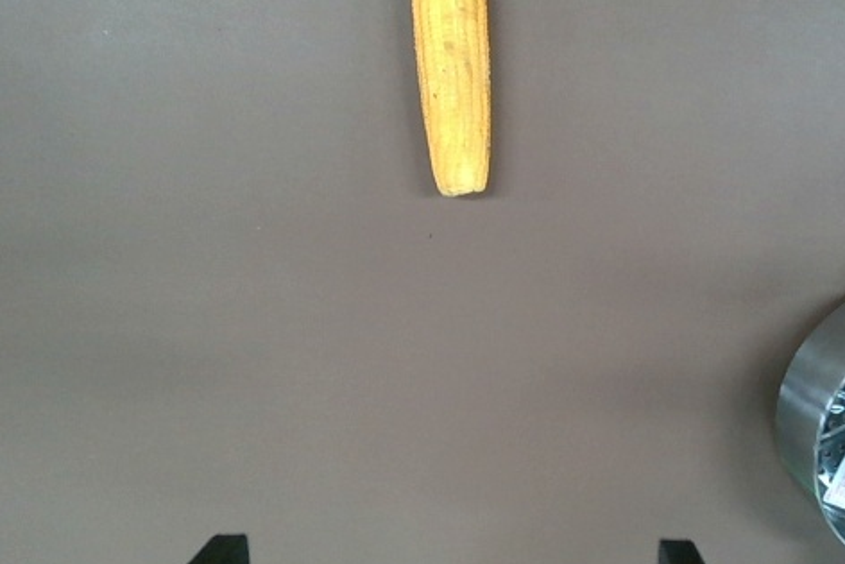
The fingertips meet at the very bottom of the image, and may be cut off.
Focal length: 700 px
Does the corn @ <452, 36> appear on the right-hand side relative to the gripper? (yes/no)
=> no
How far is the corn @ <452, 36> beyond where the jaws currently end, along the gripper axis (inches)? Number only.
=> 12.9
